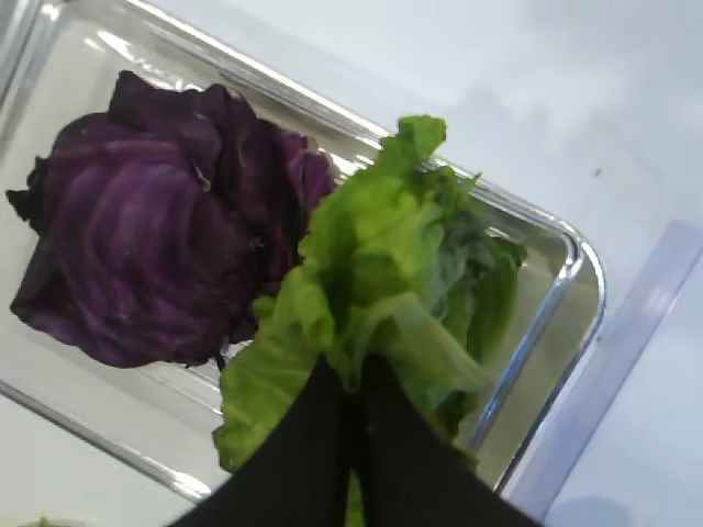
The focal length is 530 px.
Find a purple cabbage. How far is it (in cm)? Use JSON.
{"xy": [169, 202], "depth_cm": 18.2}
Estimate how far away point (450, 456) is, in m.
0.078
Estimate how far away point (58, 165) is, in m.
0.189
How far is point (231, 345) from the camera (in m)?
0.215
